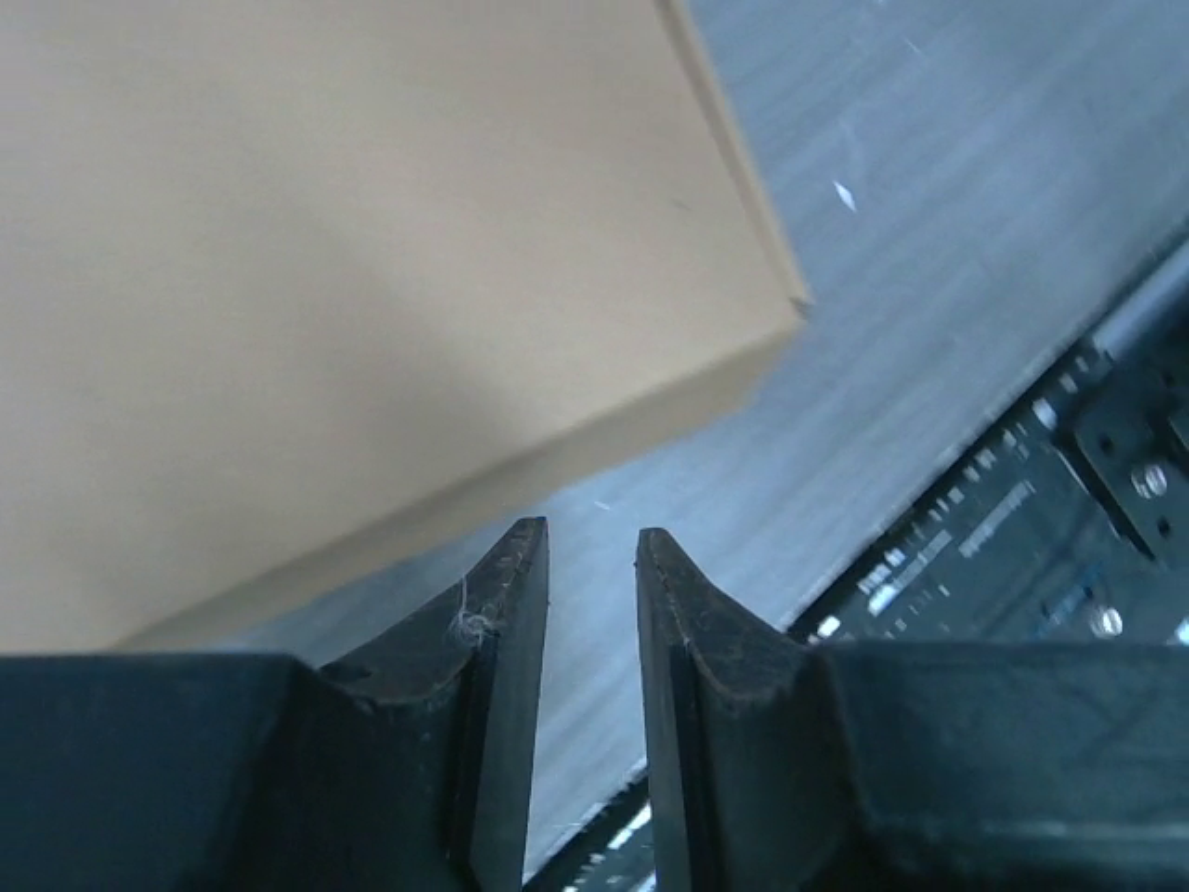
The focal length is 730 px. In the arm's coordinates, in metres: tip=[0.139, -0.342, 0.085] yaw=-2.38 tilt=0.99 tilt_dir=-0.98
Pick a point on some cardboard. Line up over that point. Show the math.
Cardboard: at (365, 270)
Where the gripper would land: (569, 530)
Gap right in the picture ~ -0.045 m
Gap up in the picture ~ 0.054 m
Picture right, in the arm's axes = (cos(yaw), sin(yaw)) = (cos(-2.38), sin(-2.38)) = (-0.724, -0.690)
Picture up, in the arm's axes = (-sin(yaw), cos(yaw)) = (0.690, -0.724)
Move = gap right * picture right + gap up * picture up = -0.045 * (-0.724, -0.690) + 0.054 * (0.690, -0.724) = (0.070, -0.008) m
Target = tip + move = (0.139, -0.342) + (0.070, -0.008) = (0.209, -0.350) m
Length of the move = sqrt(0.070**2 + (-0.008)**2) = 0.070 m
Lined up before moving (within 0.02 m)? 0.070 >= 0.02, so no
